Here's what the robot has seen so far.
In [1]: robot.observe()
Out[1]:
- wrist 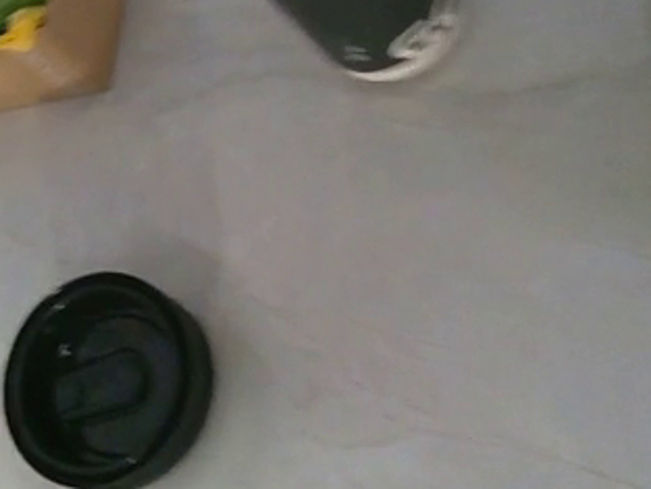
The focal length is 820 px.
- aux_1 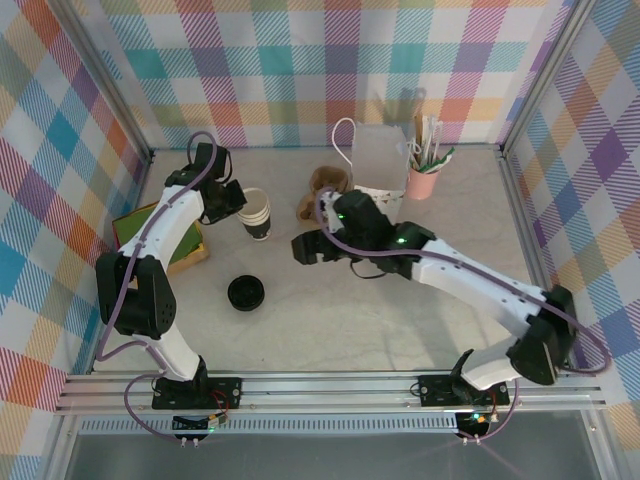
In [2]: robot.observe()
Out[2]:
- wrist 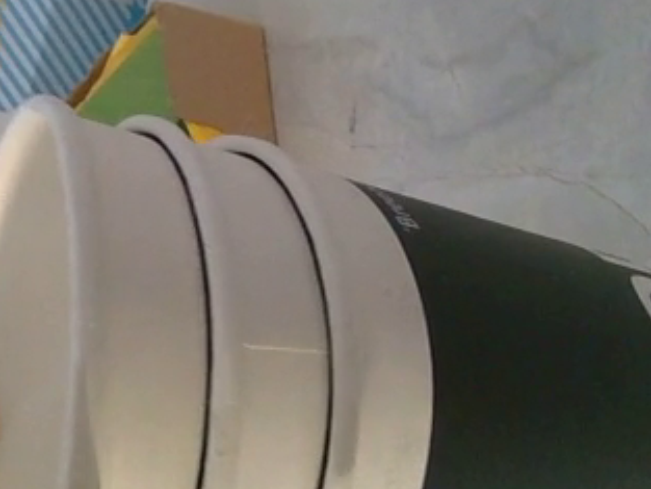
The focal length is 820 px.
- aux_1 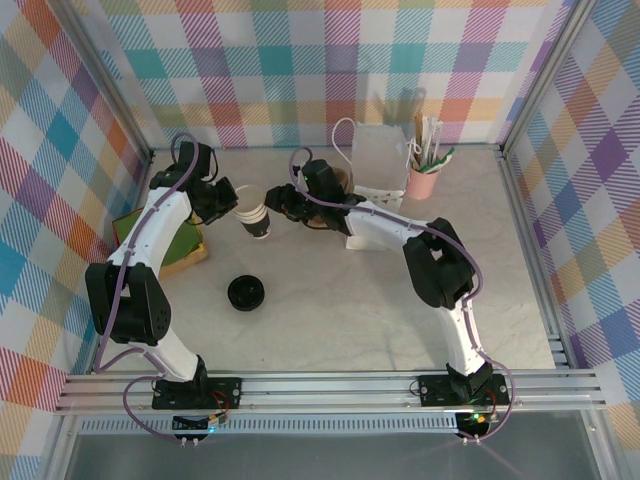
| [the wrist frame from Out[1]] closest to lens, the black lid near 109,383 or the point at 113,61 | The black lid near 109,383 |
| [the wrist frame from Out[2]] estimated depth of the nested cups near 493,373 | 12.7 cm |
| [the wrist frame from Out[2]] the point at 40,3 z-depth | 51.8 cm |
